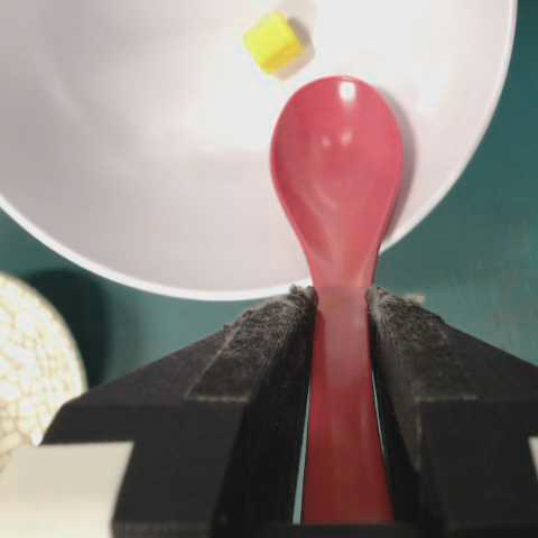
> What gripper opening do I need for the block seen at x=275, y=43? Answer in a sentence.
A gripper closing on the block seen at x=275, y=43 needs an opening of about 1.5 centimeters.
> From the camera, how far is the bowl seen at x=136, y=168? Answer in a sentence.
Seen from the camera, the bowl seen at x=136, y=168 lies at a depth of 23.1 centimeters.
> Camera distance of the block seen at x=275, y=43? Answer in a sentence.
The depth at the block seen at x=275, y=43 is 23.2 centimeters.
